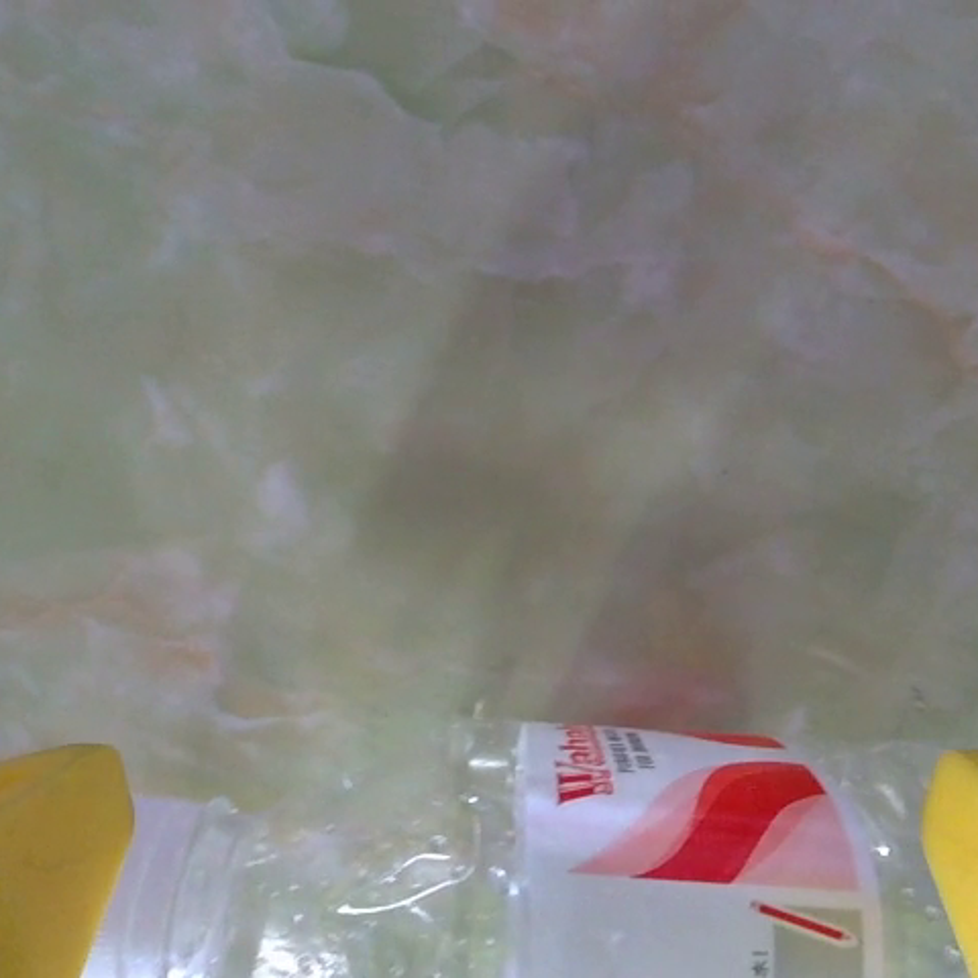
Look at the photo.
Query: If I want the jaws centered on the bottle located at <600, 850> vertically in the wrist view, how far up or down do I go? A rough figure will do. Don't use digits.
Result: down by one inch
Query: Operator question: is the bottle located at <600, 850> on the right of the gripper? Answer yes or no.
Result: yes
